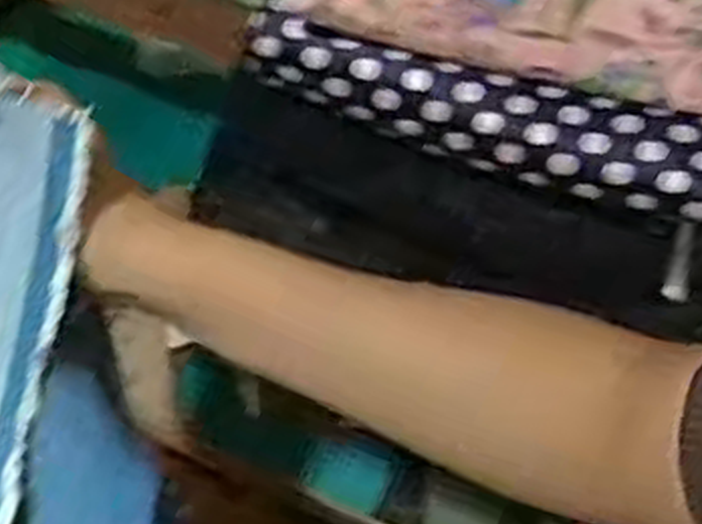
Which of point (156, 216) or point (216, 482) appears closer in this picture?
point (156, 216)

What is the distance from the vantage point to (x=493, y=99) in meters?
0.550

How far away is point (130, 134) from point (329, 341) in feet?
2.111

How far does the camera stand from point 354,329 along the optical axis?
44.8 centimetres

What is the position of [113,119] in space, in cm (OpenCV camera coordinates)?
(-20.9, -12.6, 103.5)

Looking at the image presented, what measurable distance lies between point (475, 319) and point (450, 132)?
13.2 centimetres

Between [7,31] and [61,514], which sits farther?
[7,31]

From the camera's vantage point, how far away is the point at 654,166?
52.7cm

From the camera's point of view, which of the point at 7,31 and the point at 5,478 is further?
the point at 7,31

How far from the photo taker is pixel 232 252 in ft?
1.458

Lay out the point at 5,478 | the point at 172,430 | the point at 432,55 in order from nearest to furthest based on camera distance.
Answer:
the point at 5,478
the point at 432,55
the point at 172,430

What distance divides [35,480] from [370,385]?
0.128 metres

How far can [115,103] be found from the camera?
1.022 m

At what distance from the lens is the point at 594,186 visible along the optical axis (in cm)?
54.2

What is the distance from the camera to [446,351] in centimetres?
44.6

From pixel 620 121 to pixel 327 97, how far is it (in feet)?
0.445

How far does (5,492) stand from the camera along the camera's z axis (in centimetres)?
40.5

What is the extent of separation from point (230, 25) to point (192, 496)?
374 mm

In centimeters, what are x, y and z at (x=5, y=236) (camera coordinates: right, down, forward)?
(-12.1, -0.9, 40.9)

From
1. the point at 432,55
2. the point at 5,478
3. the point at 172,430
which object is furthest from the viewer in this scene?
the point at 172,430

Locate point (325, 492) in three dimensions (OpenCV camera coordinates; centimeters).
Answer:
(-1.7, 15.5, 80.6)

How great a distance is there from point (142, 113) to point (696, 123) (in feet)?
1.971

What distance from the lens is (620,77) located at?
53.2cm
